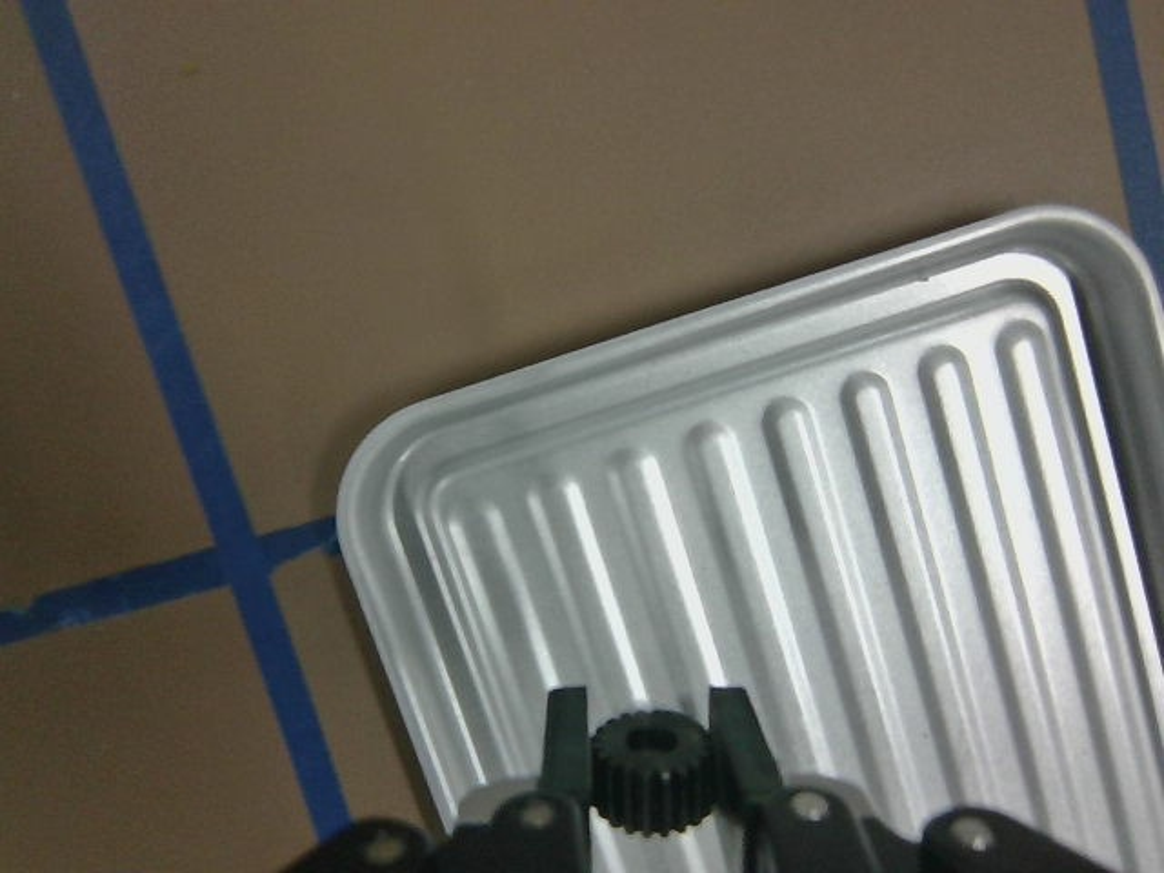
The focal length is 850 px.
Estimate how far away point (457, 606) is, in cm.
20.6
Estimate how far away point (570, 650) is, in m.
0.21
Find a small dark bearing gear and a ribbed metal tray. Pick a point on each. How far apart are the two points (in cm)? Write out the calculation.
Small dark bearing gear: at (652, 755), depth ≈ 13.9 cm
Ribbed metal tray: at (833, 491), depth ≈ 20.8 cm
Gap in the image plane ≈ 6.3 cm
Depth gap = 20.8 − 13.9 = 6.9 cm
Total distance = √(gap in the image plane² + depth gap²) = √(6.3² + 6.9²) = 9.3 cm
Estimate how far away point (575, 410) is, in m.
0.20
